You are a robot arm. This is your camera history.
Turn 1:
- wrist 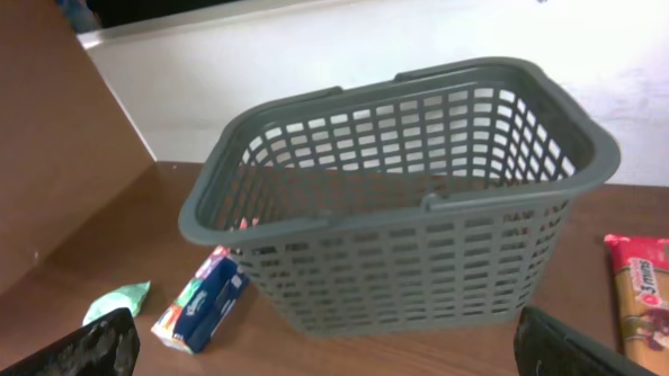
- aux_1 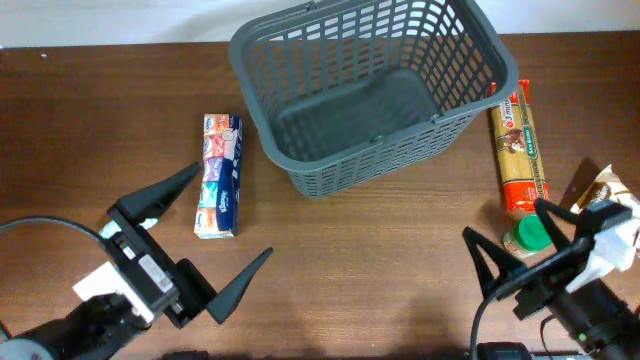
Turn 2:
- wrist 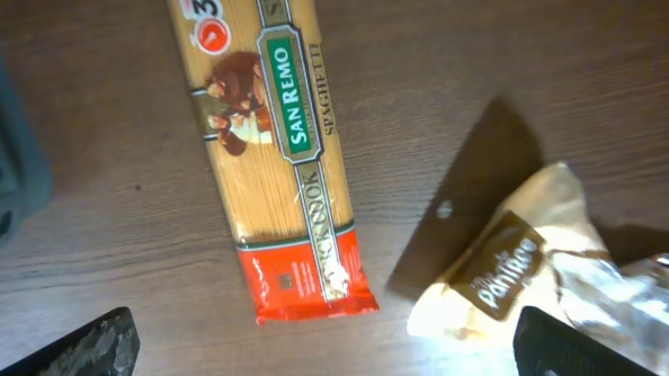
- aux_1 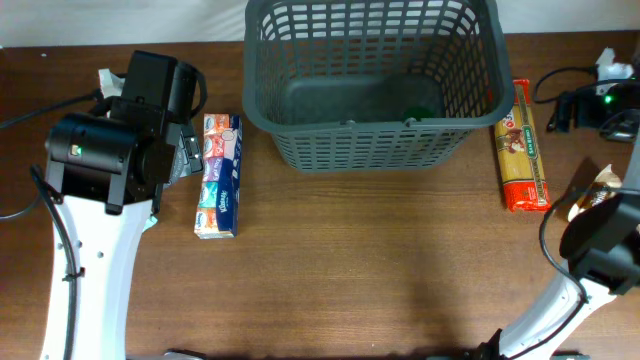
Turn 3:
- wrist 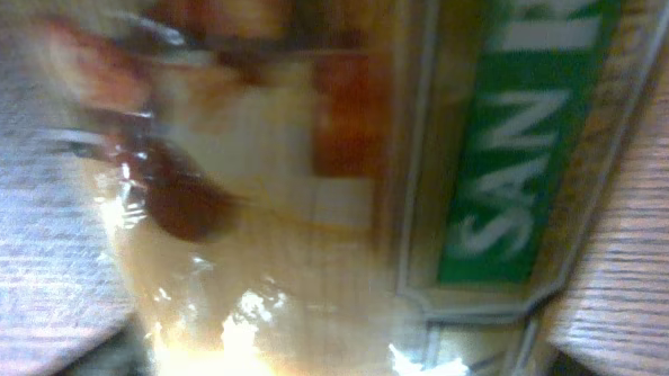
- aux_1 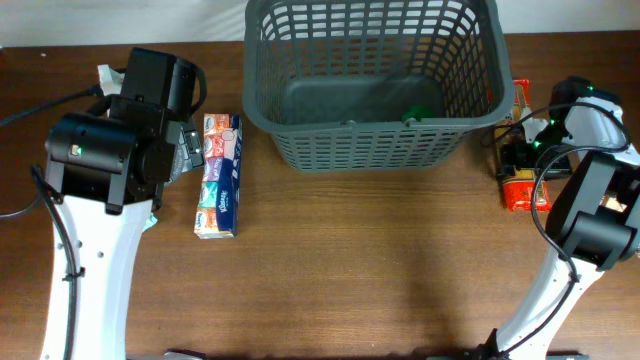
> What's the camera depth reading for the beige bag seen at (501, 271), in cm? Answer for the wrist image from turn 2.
23.6 cm.
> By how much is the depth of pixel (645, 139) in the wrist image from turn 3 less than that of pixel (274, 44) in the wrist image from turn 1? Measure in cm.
66.7 cm.
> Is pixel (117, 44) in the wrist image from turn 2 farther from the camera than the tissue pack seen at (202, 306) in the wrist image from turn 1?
No.
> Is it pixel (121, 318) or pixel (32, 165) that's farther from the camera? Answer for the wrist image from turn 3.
Pixel (121, 318).
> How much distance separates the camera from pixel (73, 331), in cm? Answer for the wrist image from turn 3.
10.6 cm.
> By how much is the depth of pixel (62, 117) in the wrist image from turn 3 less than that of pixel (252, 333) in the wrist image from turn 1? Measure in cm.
51.3 cm.
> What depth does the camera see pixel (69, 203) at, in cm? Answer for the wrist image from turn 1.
93.6 cm.
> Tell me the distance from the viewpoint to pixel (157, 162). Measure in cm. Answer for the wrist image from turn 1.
115.0 cm.
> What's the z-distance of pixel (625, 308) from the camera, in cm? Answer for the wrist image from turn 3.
9.1 cm.
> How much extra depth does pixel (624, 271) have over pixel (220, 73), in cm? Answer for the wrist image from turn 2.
4.2 cm.
